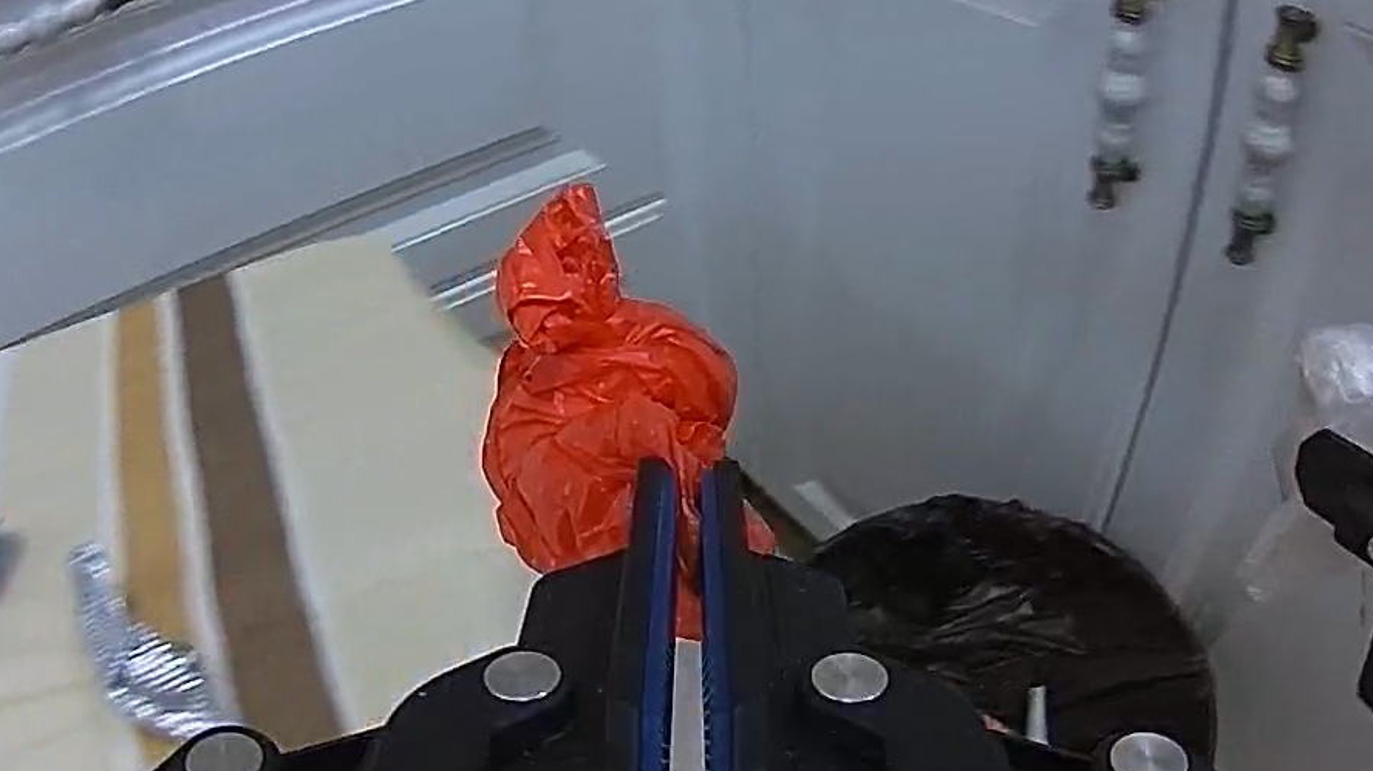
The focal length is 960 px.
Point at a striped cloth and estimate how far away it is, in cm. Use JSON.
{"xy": [263, 441], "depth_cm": 31.0}
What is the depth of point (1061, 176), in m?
0.467
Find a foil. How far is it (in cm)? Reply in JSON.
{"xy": [160, 685], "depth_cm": 20.9}
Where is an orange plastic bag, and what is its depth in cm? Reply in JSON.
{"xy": [606, 377], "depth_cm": 14.4}
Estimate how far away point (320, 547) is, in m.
0.268
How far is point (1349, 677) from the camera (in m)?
0.400
